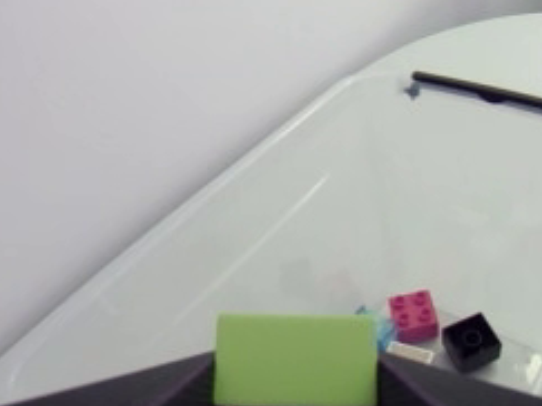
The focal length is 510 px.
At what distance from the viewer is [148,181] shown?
53.1cm

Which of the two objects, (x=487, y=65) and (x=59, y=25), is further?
(x=487, y=65)

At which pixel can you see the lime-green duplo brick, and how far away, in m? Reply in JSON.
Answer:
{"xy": [295, 360], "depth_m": 0.090}

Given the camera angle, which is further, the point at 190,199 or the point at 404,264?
the point at 190,199

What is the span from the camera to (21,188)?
429mm

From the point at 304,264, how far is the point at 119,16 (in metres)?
0.31

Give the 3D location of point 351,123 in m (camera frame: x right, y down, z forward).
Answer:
(0.049, -0.049, 0.305)

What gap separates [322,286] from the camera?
0.32 metres

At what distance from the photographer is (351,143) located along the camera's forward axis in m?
0.31

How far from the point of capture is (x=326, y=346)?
0.297 feet

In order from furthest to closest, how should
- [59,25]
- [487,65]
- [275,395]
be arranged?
[487,65]
[59,25]
[275,395]

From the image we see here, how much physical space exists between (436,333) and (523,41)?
55.6cm

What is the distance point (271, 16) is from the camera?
581mm

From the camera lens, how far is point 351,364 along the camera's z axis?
0.09 m

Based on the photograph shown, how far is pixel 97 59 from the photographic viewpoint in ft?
1.47

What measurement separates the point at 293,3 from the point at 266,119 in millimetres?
152

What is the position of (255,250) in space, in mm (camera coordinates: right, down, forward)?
(-8, 26, 270)
